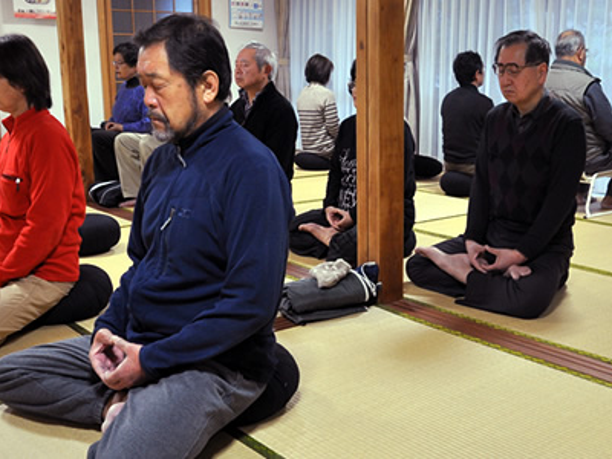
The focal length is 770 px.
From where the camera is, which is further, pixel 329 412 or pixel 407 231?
pixel 407 231

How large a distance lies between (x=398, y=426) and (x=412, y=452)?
0.49ft

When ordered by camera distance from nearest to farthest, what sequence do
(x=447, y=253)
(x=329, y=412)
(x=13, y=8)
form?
1. (x=329, y=412)
2. (x=447, y=253)
3. (x=13, y=8)

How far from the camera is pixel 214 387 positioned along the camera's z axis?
183cm

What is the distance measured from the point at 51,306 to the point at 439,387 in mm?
1408

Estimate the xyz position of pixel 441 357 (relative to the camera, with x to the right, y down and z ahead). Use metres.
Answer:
(0.45, 0.43, 2.54)

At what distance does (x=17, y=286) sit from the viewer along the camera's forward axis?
2.72 metres

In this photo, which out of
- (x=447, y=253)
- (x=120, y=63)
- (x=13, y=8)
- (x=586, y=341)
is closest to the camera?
(x=586, y=341)

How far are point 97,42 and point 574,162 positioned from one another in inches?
251

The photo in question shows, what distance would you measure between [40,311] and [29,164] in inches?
20.3

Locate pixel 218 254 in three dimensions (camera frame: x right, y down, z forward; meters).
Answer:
(-0.20, 0.06, 1.82)

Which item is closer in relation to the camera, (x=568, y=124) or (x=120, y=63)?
(x=568, y=124)

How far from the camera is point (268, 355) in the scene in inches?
76.3

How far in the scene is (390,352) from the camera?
102 inches

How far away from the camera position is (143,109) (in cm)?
613

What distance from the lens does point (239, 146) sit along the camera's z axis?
183 cm

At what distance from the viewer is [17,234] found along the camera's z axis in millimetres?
2735

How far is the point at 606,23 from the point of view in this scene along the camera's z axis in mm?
5704

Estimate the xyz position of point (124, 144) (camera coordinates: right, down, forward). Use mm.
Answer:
(-1314, -619, 5772)

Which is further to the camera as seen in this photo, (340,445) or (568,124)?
(568,124)

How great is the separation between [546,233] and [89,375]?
181cm

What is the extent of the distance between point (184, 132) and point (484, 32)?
544 cm

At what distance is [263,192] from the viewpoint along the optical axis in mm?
1760
